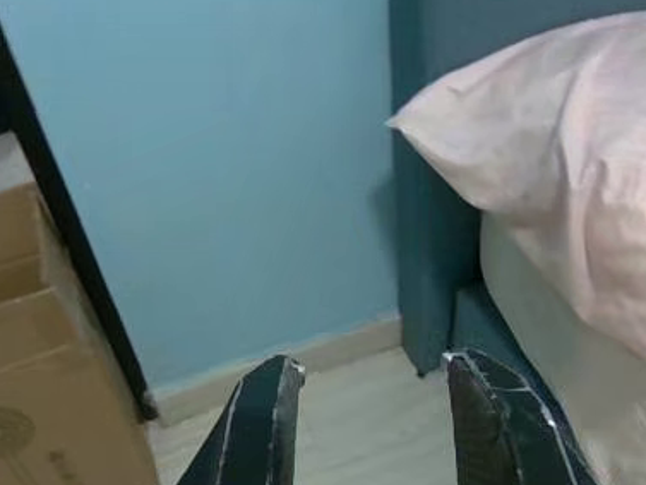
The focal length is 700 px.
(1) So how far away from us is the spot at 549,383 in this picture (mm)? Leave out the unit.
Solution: 743
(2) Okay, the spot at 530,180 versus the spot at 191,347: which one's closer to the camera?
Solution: spot at 530,180
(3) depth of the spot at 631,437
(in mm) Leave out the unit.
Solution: 605
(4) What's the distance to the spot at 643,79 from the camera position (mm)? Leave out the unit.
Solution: 619
